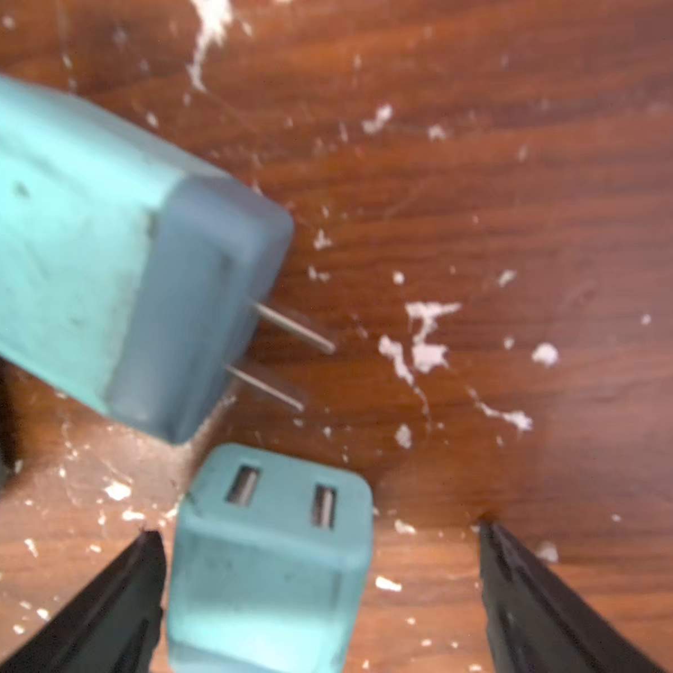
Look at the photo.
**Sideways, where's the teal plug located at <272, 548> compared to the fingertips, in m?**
Around 0.01 m to the left.

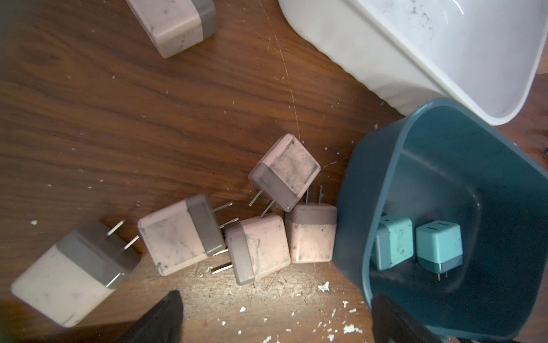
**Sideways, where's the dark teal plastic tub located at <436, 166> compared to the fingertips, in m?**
Around 0.19 m to the right.

